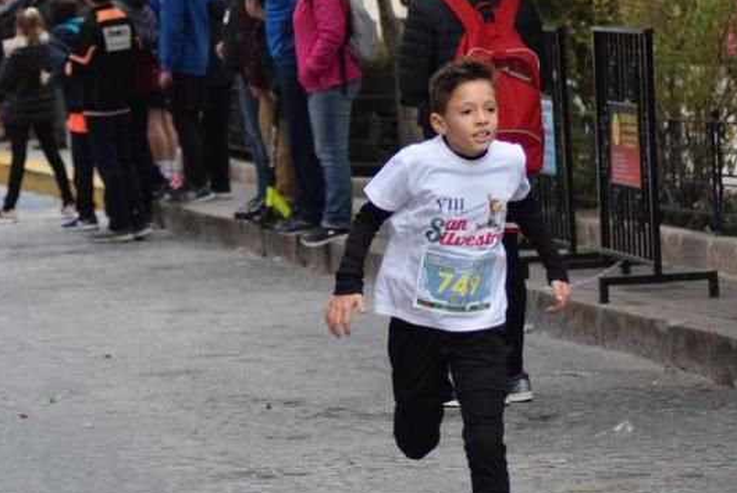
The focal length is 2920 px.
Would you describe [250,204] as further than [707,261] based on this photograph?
Yes

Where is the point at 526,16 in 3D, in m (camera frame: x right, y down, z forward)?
(0.59, -0.87, 10.99)

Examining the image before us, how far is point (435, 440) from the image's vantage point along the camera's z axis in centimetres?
762

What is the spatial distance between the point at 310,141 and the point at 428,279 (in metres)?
9.39

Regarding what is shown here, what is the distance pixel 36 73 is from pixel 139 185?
2324 millimetres

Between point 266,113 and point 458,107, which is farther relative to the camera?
point 266,113

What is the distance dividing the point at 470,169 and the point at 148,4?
12507 mm

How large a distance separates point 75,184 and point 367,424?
9990mm

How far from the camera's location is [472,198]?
24.4 feet

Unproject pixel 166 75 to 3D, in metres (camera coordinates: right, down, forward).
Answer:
(-1.29, -1.09, 18.71)

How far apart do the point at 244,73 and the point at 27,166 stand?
25.6 ft

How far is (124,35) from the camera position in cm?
1882

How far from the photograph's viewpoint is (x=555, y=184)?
14.2 metres

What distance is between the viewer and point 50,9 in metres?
21.9

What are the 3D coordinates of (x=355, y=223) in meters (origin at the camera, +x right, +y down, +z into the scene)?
(-0.03, -0.06, 7.61)

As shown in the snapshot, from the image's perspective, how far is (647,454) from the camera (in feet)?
31.3

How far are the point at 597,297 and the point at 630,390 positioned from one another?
6.16ft

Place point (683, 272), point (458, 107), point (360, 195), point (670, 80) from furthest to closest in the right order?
1. point (360, 195)
2. point (670, 80)
3. point (683, 272)
4. point (458, 107)

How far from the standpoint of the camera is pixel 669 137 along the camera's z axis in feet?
49.9

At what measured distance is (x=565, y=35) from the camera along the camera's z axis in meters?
14.6

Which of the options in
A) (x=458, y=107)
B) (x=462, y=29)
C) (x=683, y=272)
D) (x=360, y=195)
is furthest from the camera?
(x=360, y=195)

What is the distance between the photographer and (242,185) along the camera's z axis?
71.1 feet

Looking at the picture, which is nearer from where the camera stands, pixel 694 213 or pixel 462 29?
pixel 462 29
